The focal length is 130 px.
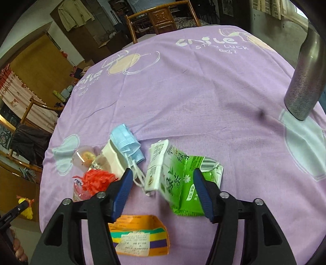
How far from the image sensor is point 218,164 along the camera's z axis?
143mm

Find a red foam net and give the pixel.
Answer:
[95, 180]

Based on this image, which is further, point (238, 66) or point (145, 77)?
point (145, 77)

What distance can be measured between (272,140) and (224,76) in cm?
16.3

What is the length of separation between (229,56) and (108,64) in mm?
544

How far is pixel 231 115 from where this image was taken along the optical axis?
18.4 cm

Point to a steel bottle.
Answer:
(306, 79)

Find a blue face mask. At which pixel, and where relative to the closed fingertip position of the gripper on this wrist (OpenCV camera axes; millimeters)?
(127,143), offset (-54, -30, 48)

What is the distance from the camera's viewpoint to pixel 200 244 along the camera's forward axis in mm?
117

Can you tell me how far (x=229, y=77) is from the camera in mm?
218

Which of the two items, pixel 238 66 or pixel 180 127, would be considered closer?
pixel 180 127

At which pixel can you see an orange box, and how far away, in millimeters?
(138, 236), 134 millimeters

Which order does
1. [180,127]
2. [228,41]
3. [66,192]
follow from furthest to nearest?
[228,41] > [66,192] > [180,127]

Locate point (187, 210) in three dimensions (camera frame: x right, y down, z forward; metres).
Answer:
(0.029, 0.088, 0.133)

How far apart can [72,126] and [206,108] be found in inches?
16.04

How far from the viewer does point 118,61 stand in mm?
472

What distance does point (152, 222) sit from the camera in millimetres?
131

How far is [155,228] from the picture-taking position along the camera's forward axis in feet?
0.435

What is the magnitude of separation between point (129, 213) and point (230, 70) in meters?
0.344

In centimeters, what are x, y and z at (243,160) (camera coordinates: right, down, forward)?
(11.1, 3.0, 14.9)

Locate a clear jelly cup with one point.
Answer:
(84,158)

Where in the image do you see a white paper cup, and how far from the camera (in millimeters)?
(114, 161), 169 millimeters

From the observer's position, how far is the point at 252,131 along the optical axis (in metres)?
0.160
